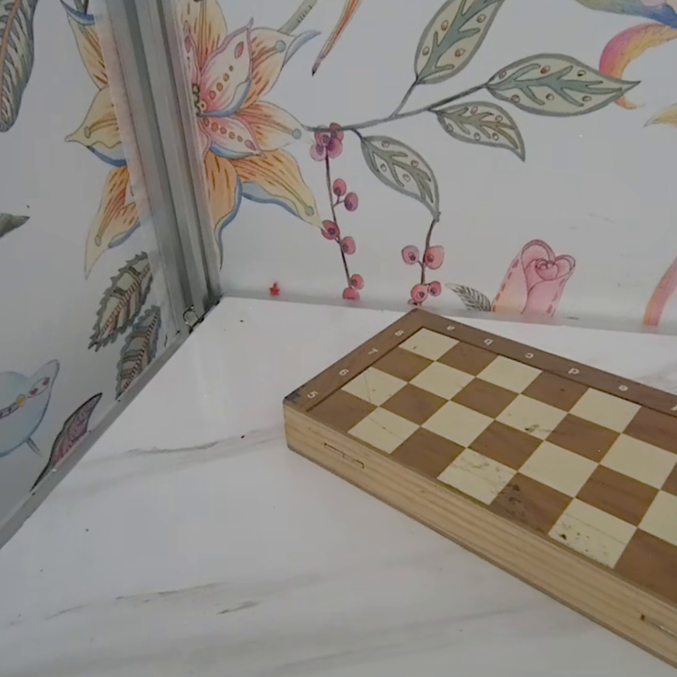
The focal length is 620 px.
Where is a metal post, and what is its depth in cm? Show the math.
Pixel: (146, 94)
Edge pixels: (118, 101), (190, 89)
Size in the image = sqrt((190 - 118)^2 + (101 - 89)^2) = 73 px
True size ≈ 5.1 cm
Depth = focal length * true size / size in the image = 620 * 5.1 / 73 = 43.3 cm
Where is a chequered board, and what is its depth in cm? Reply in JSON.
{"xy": [580, 488], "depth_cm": 25.9}
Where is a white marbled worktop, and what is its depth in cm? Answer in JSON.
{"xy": [227, 660], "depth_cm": 24.0}
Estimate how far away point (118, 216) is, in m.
0.451
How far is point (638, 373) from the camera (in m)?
0.377
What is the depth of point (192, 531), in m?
0.295
